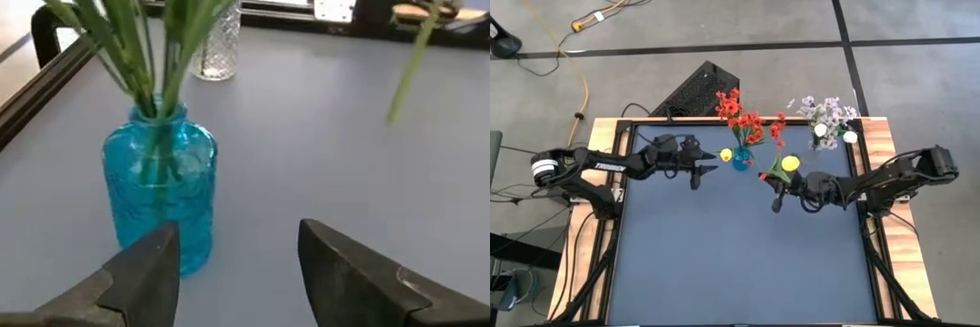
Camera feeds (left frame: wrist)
Is the vase located at column 158, row 192 at a distance of less than 2 inches from the tips of the gripper fingers? Answer in JSON.
Answer:
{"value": false}
